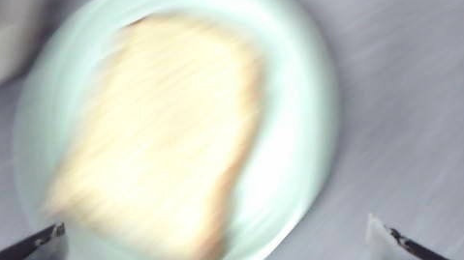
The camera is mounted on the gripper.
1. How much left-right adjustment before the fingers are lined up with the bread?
Close to 4.4 centimeters to the left.
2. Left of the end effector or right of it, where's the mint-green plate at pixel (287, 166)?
Looks like right.
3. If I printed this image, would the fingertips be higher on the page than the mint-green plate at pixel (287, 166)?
No.
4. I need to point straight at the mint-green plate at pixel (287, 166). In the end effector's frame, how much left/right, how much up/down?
Move 3.8 centimeters to the right and 2.8 centimeters down.
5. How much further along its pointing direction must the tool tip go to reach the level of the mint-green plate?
11.7 centimeters or so.
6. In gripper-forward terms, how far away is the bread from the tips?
I'd say 12.5 centimeters.
